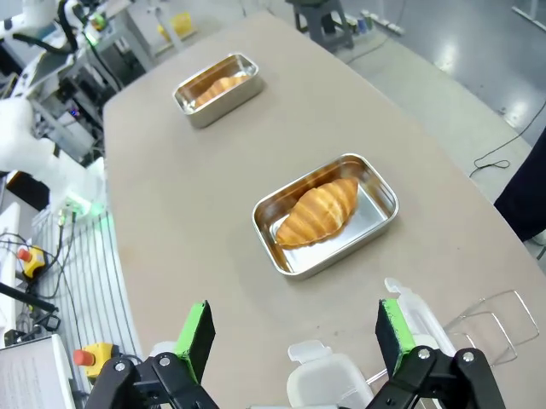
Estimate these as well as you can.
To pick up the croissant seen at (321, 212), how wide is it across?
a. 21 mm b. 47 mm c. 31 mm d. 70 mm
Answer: d.
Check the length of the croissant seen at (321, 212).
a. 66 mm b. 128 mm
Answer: b.
